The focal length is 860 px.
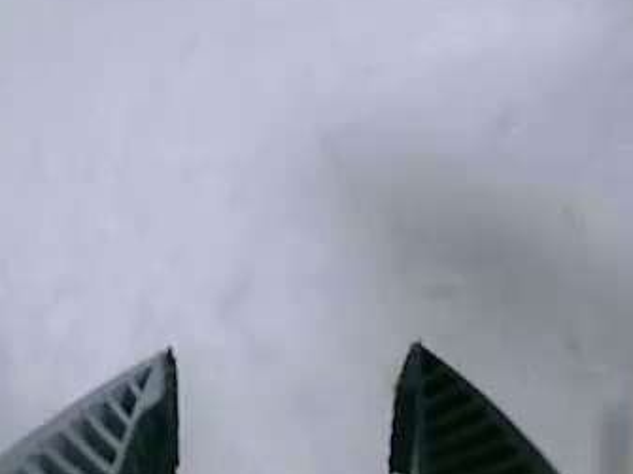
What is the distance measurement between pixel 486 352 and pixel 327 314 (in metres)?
0.036

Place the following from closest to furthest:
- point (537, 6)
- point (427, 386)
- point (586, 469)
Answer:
point (427, 386) < point (586, 469) < point (537, 6)

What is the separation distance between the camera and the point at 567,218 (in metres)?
0.209

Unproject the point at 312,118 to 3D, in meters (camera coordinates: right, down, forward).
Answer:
(-0.001, -0.032, 0.229)

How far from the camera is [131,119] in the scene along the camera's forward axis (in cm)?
23.4

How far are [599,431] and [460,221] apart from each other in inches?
2.15

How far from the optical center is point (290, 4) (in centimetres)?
25.3

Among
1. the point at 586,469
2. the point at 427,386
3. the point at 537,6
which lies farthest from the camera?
the point at 537,6

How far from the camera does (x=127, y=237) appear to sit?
0.216 metres

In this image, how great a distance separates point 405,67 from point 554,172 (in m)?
0.049

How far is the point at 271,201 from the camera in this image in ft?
0.713

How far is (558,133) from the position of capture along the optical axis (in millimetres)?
220

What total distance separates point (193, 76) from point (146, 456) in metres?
0.146

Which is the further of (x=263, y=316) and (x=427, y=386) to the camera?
(x=263, y=316)

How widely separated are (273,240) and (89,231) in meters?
0.048

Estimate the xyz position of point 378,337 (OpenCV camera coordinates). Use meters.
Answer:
(0.014, 0.023, 0.199)

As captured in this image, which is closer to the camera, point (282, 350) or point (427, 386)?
point (427, 386)

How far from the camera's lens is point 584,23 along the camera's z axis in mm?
237

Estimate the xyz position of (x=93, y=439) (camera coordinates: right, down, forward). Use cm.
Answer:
(-2.9, 2.7, 11.2)

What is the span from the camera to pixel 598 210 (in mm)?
210

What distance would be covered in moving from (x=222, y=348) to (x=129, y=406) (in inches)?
3.13

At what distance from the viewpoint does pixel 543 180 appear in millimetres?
214

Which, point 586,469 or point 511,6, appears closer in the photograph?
point 586,469
